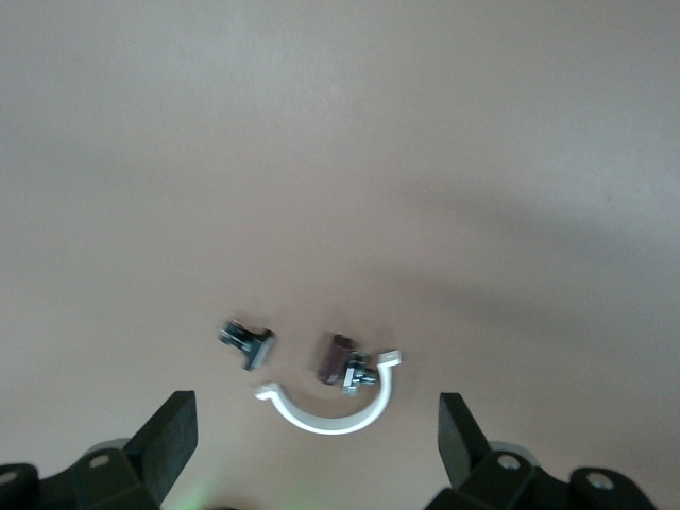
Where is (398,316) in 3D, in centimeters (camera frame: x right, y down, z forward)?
(7.1, 7.2, 52.4)

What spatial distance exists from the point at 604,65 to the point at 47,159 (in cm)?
64.2

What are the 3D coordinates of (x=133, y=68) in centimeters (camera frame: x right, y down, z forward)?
(-23.7, -21.6, 46.1)

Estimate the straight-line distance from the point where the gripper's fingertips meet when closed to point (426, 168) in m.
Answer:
0.36

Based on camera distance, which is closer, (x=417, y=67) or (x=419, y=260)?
(x=417, y=67)

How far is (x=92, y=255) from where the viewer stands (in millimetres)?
535

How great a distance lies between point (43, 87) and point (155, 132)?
13.9 centimetres

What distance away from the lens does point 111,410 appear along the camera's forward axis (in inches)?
24.00

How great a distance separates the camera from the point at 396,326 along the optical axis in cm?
52.9

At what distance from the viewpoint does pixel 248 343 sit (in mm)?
533

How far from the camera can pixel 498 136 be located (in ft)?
1.48

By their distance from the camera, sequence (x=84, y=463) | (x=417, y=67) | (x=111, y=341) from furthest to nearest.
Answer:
1. (x=111, y=341)
2. (x=417, y=67)
3. (x=84, y=463)

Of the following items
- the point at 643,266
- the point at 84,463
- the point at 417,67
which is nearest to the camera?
the point at 84,463

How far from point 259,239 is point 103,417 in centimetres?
38.2

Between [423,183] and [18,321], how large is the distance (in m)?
0.59

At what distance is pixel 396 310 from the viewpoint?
523 mm

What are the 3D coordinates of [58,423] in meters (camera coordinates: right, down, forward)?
(-0.436, 0.251, 0.625)

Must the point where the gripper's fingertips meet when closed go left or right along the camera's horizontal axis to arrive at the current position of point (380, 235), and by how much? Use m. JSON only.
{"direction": "right", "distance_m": 0.055}

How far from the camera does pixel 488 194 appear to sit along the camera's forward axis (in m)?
0.47

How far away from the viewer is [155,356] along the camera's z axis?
0.57 m

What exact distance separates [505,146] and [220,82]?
324 millimetres

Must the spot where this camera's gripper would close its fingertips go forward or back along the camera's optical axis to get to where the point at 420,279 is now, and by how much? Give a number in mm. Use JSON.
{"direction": "forward", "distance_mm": 343}

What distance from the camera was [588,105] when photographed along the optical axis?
433 millimetres

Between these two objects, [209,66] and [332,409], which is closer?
[209,66]

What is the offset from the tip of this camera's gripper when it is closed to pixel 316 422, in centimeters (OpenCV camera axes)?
(-2.8, 16.5, 40.9)

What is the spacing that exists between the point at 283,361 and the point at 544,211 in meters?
0.38

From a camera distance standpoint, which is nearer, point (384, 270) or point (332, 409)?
point (384, 270)
